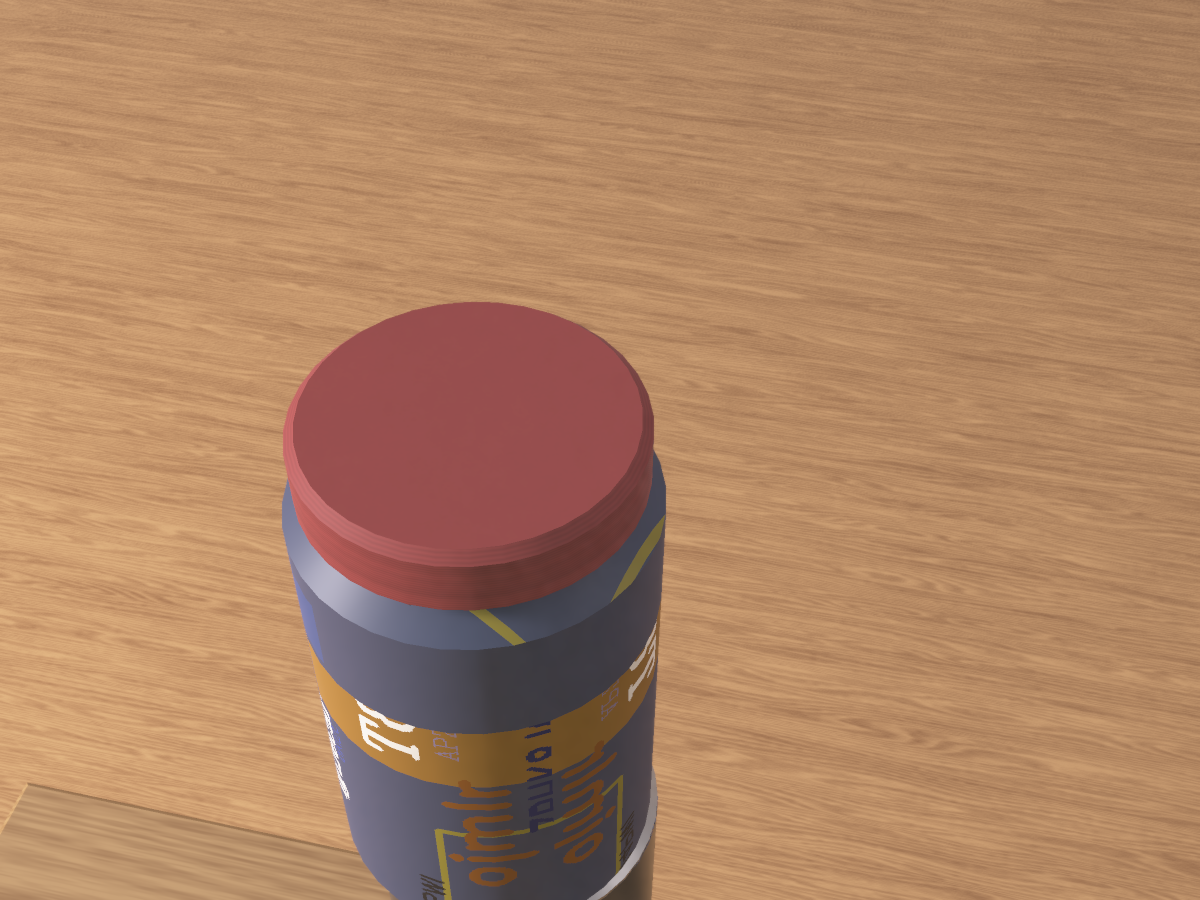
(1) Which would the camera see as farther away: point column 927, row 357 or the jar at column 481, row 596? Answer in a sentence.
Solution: Point column 927, row 357 is the farther one.
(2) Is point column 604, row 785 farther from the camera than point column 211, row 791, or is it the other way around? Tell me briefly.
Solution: Farther: point column 211, row 791
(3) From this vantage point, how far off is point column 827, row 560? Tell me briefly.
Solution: Approximately 150.7 centimetres.
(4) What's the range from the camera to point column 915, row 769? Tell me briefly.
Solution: Around 134.0 centimetres.
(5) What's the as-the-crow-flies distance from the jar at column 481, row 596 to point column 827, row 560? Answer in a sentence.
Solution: My estimate is 129.3 centimetres.
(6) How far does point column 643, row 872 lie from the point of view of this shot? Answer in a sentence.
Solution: It's about 35.0 centimetres away.
